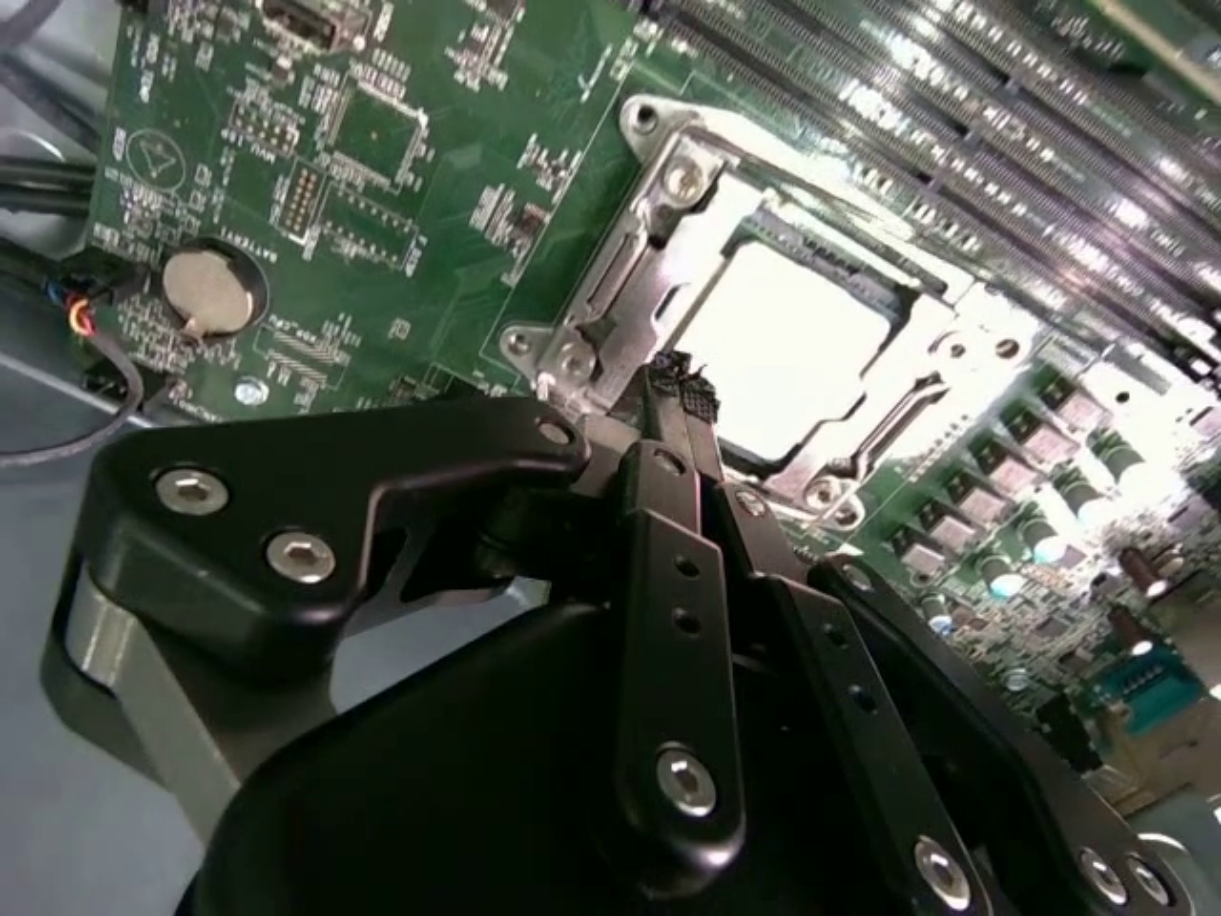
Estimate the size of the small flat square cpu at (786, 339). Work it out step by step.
Actual size ≈ 4.1 cm
Opposite edges: (723, 432), (827, 279)
Apparent size = √((827 − 723)² + (432 − 279)²) = 185 px
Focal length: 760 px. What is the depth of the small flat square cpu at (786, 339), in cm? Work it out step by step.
Depth = focal length × actual size ÷ apparent size = 760 × 4.1 ÷ 185 = 16.8 cm
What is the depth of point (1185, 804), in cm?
19.9
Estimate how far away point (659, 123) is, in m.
0.146
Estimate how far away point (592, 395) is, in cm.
17.4
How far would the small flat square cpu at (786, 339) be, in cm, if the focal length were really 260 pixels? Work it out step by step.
Depth = focal length × actual size ÷ apparent size = 260 × 4.1 ÷ 185 = 5.8 cm
